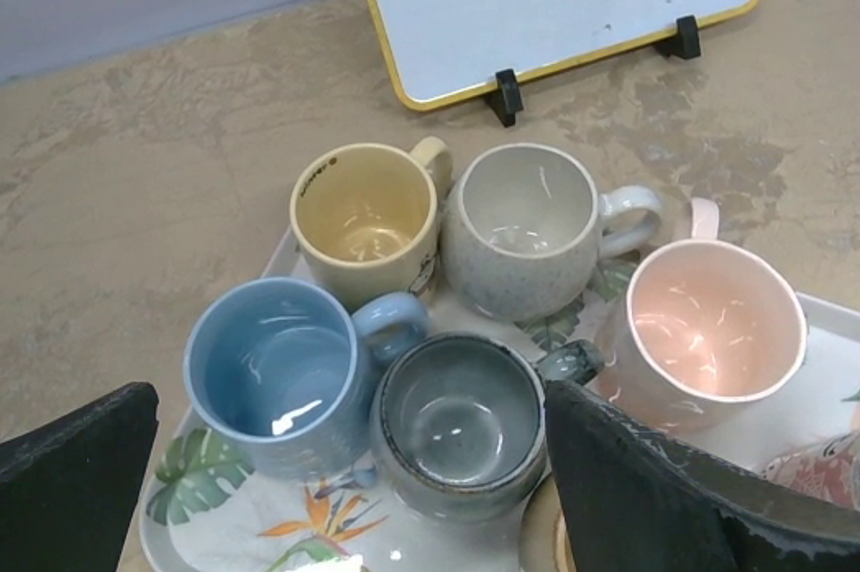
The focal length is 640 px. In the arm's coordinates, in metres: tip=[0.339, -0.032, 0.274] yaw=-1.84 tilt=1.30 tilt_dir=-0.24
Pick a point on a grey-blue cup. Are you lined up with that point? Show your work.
Grey-blue cup: pixel (458, 407)
Where the gripper would land if lowered straight down: (400, 524)
Gap right in the image ≈ 0.037 m
Gap up in the image ≈ 0.064 m
Image right, in the arm's axes = (cos(yaw), sin(yaw)) = (cos(-1.84), sin(-1.84)) = (-0.266, -0.964)
Image up, in the arm's axes = (-sin(yaw), cos(yaw)) = (0.964, -0.266)
Move = gap right · image right + gap up · image up = 0.037 · (-0.266, -0.964) + 0.064 · (0.964, -0.266) = (0.052, -0.053) m
Goal = tip + move = (0.339, -0.032) + (0.052, -0.053) = (0.391, -0.085) m
Distance to move = √(0.052² + (-0.053)²) = 0.074 m
Lined up (within 0.02 m)? 0.074 ≥ 0.02, so no
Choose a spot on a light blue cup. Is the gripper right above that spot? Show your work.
Light blue cup: pixel (283, 367)
Where the gripper would land if lowered straight down: (400, 524)
Gap right in the image ≈ -0.071 m
Gap up in the image ≈ 0.092 m
Image right, in the arm's axes = (cos(yaw), sin(yaw)) = (cos(-1.84), sin(-1.84)) = (-0.266, -0.964)
Image up, in the arm's axes = (-sin(yaw), cos(yaw)) = (0.964, -0.266)
Move = gap right · image right + gap up · image up = -0.071 · (-0.266, -0.964) + 0.092 · (0.964, -0.266) = (0.108, 0.044) m
Goal = tip + move = (0.339, -0.032) + (0.108, 0.044) = (0.447, 0.012) m
Distance to move = √(0.108² + 0.044²) = 0.117 m
Lined up (within 0.02 m)? 0.117 ≥ 0.02, so no
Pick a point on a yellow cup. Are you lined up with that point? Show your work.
Yellow cup: pixel (363, 212)
Where the gripper would land if lowered straight down: (400, 524)
Gap right in the image ≈ -0.018 m
Gap up in the image ≈ 0.181 m
Image right, in the arm's axes = (cos(yaw), sin(yaw)) = (cos(-1.84), sin(-1.84)) = (-0.266, -0.964)
Image up, in the arm's axes = (-sin(yaw), cos(yaw)) = (0.964, -0.266)
Move = gap right · image right + gap up · image up = -0.018 · (-0.266, -0.964) + 0.181 · (0.964, -0.266) = (0.179, -0.031) m
Goal = tip + move = (0.339, -0.032) + (0.179, -0.031) = (0.518, -0.063) m
Distance to move = √(0.179² + (-0.031)²) = 0.182 m
Lined up (within 0.02 m)? 0.182 ≥ 0.02, so no
